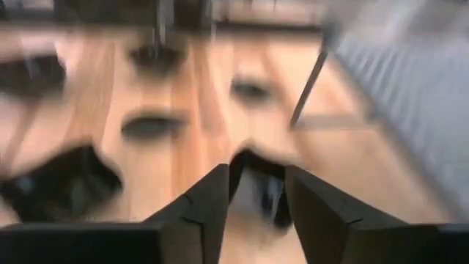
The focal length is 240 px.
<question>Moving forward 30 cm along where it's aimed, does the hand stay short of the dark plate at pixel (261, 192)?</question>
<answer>No</answer>
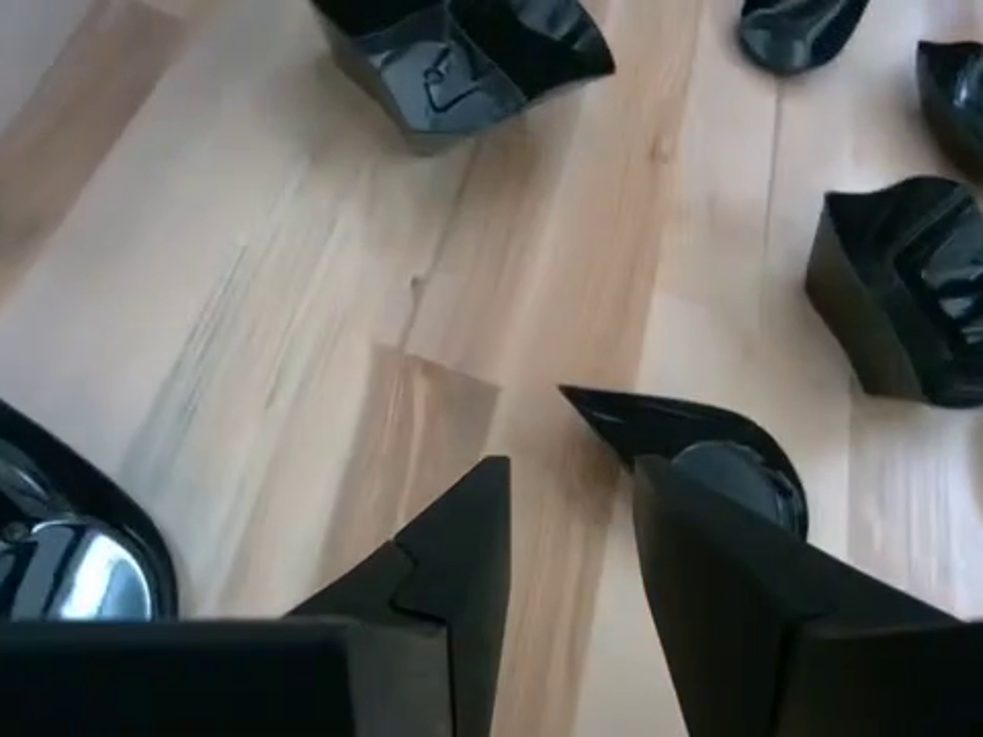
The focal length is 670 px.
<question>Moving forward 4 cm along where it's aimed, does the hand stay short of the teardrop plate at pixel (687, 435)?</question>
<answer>Yes</answer>
